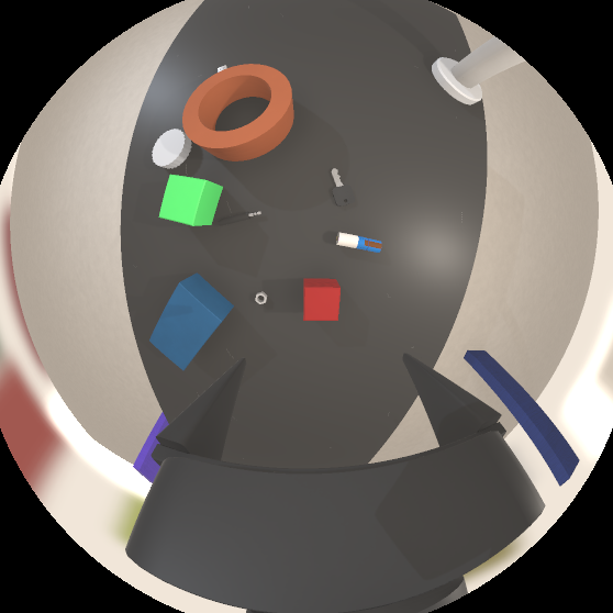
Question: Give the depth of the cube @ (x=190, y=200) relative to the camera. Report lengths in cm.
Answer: 15.8cm

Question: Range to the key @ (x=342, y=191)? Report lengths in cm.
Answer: 19.7cm

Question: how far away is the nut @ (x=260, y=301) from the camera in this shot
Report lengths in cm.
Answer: 24.5cm

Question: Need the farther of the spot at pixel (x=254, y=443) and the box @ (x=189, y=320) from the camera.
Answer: the spot at pixel (x=254, y=443)

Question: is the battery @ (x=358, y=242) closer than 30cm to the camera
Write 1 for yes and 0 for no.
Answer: 1

